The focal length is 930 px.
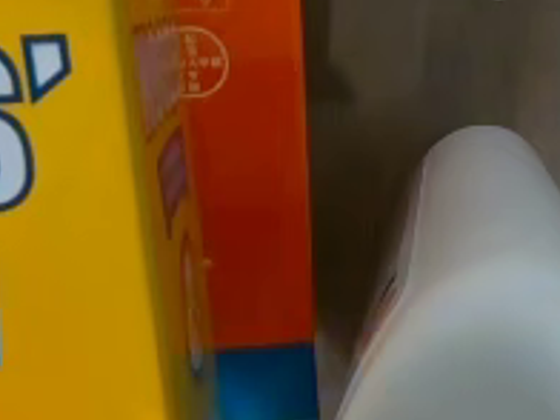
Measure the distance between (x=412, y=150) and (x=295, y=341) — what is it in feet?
0.17

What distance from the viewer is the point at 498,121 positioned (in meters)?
0.17

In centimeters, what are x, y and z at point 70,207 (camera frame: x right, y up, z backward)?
(-1.7, 0.0, -8.0)

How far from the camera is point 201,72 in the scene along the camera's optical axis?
0.400 feet

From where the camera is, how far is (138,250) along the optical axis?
82 millimetres

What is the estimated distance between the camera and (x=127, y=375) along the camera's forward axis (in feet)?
0.28

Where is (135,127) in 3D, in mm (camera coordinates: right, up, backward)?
(-11, 7, -80)

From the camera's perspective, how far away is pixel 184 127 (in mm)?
115

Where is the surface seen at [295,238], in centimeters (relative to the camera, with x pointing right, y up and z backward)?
(0.2, -0.4, -12.8)

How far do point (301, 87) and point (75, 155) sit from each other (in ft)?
0.16

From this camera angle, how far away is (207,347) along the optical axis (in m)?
0.12

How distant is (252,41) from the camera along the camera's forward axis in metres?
0.12

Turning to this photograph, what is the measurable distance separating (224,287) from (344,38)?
5.7 cm

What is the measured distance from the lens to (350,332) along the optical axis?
0.571ft

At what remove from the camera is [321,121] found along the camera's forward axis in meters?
0.17

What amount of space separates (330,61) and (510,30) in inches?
1.28
